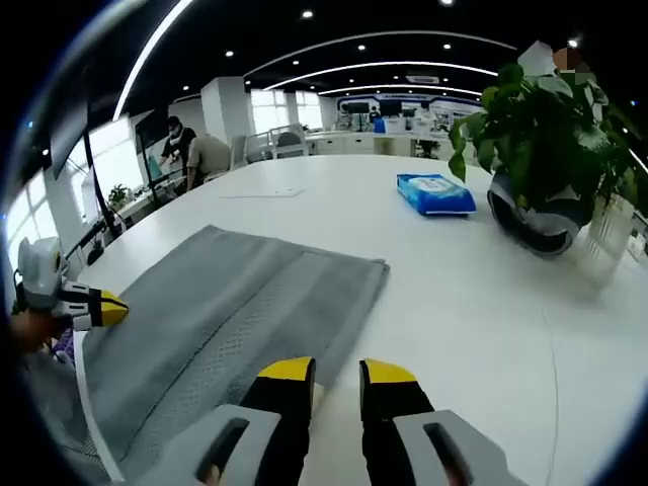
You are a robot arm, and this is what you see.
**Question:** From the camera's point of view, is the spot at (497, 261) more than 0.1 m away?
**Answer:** Yes.

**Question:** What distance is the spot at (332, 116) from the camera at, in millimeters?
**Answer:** 5727 mm.

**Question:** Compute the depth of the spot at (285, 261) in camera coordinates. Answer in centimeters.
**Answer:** 25.4 cm.

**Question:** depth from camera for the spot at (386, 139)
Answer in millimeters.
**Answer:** 2605 mm.

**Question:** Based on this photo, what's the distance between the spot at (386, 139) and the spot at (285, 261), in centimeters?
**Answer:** 299.7 cm.

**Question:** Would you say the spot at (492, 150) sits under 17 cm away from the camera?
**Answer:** No.

